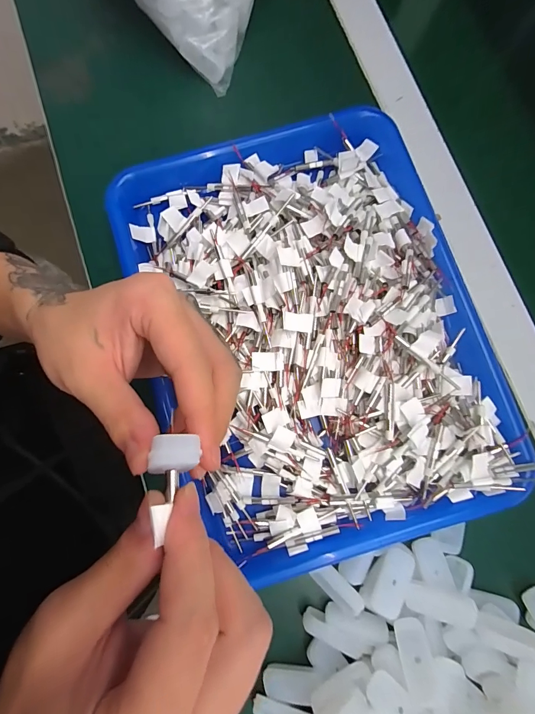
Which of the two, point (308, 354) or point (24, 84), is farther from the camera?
point (24, 84)

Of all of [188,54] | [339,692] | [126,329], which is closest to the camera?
[126,329]

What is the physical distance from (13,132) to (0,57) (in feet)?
0.713

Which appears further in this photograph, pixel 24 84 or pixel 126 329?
pixel 24 84

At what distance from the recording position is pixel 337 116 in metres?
0.306

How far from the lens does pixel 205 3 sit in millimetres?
297

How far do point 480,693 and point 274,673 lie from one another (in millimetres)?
129

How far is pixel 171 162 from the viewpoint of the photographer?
298mm

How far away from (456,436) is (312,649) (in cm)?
18.0

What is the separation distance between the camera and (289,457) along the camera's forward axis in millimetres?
267

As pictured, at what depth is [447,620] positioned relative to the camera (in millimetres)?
247

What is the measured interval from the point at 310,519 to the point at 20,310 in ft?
0.754

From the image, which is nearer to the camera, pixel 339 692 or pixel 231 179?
pixel 339 692

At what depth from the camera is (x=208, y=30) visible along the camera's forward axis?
1.022ft

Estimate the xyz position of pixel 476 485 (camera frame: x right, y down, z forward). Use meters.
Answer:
(0.141, 0.087, 0.254)

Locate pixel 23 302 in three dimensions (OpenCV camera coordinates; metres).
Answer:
(-0.136, -0.030, 0.197)

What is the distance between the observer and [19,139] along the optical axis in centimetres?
108.6

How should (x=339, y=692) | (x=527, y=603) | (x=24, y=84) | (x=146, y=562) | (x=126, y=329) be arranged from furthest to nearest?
(x=24, y=84)
(x=527, y=603)
(x=339, y=692)
(x=126, y=329)
(x=146, y=562)

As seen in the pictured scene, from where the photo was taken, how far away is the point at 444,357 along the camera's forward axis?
0.277 metres

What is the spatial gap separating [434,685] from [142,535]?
0.713 feet

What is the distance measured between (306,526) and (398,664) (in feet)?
0.319

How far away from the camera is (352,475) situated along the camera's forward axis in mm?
269

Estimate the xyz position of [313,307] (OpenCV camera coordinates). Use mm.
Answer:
(33, -36, 267)
